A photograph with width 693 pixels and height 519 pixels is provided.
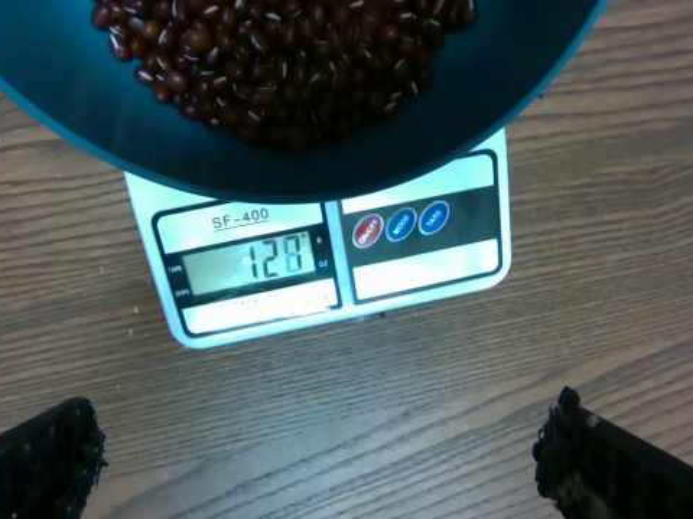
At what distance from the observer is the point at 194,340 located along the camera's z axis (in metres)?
0.199

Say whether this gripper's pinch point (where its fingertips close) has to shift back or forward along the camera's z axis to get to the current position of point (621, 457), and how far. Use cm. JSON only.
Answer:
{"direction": "back", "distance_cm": 1.9}

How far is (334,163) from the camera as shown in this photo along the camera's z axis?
0.137 metres

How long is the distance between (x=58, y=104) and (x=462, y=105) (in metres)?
0.102

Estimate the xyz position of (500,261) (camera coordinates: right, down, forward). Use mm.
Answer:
(68, 1, 210)

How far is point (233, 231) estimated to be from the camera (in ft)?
0.616

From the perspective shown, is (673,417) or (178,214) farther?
(673,417)

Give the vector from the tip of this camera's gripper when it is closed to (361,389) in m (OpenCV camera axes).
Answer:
(0.011, 0.030, 0.134)

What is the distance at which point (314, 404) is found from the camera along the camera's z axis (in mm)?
227

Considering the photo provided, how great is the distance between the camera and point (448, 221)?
20.1cm

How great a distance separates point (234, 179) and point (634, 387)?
242 mm

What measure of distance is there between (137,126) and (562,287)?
0.665 feet

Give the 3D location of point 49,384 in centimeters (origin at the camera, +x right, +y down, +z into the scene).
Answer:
(-13.5, 5.7, 20.7)

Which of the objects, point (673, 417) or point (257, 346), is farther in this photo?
point (673, 417)

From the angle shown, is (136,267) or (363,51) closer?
(363,51)

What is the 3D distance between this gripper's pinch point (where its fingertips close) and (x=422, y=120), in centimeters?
9.3

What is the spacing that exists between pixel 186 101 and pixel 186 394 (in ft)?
0.445

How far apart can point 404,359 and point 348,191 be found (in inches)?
5.48

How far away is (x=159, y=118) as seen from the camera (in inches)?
5.54

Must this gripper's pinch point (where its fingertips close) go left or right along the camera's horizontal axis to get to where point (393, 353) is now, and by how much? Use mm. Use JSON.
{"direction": "right", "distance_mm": 27}

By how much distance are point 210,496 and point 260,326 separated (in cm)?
9.8

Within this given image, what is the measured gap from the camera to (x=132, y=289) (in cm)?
20.5

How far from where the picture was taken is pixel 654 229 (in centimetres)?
23.6

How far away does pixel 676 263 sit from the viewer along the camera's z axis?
24.1cm

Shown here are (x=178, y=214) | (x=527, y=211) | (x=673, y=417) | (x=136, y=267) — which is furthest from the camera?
(x=673, y=417)

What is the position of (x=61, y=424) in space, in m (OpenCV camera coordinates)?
(-0.051, 0.030, 0.081)

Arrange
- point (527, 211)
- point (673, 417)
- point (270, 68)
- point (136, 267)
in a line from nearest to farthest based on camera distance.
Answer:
1. point (270, 68)
2. point (136, 267)
3. point (527, 211)
4. point (673, 417)
